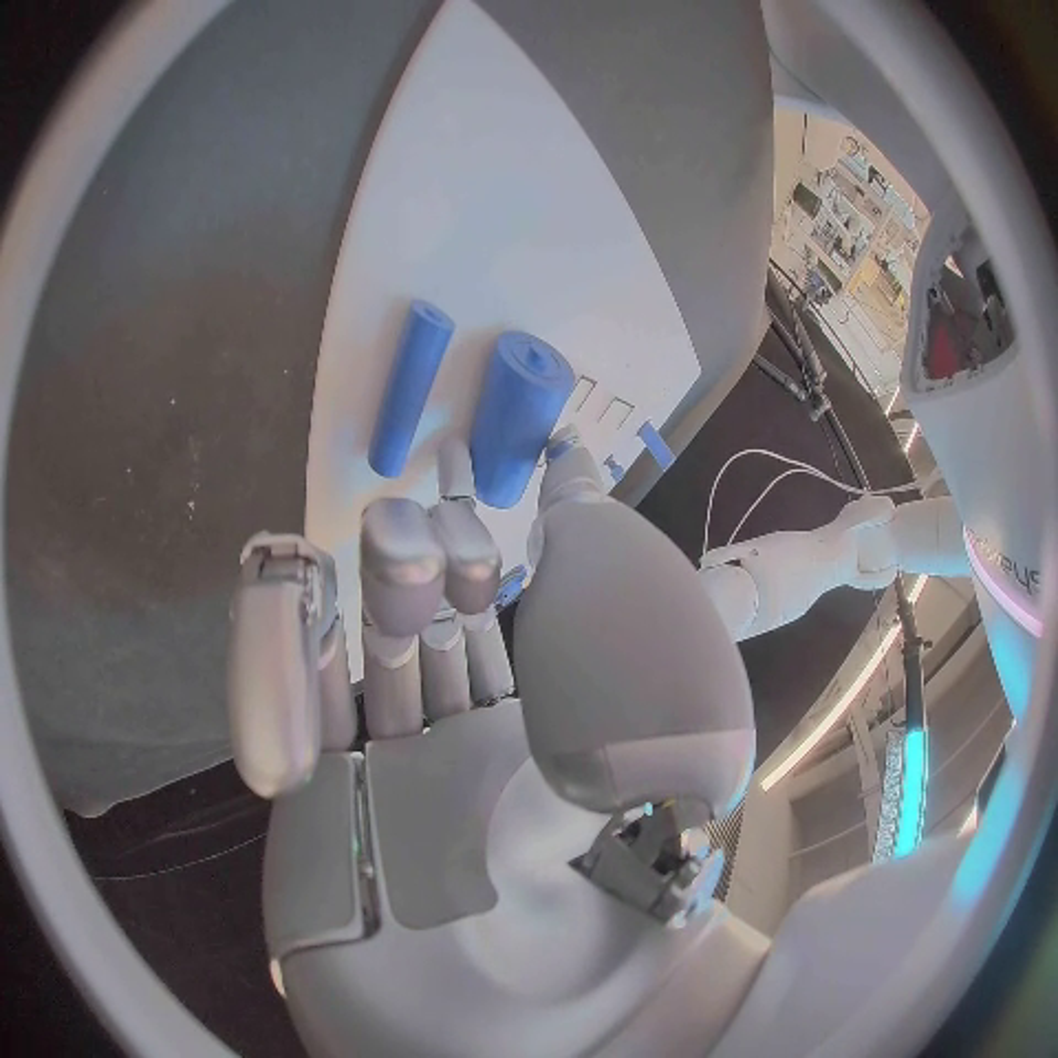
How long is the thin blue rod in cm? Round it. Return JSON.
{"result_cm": 5}
